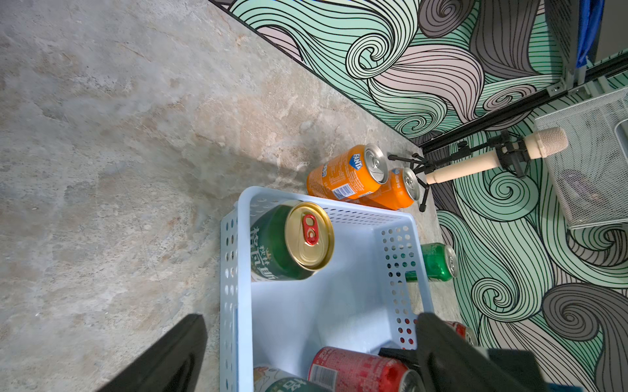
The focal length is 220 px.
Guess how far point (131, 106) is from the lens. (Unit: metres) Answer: 0.223 metres
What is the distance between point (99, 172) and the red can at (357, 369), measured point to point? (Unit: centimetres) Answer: 29.9 centimetres
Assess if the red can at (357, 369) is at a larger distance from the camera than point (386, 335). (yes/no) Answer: no
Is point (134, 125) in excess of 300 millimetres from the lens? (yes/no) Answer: no
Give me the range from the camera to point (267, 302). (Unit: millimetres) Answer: 264 millimetres
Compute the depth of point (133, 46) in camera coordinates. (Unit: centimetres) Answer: 23.8 centimetres
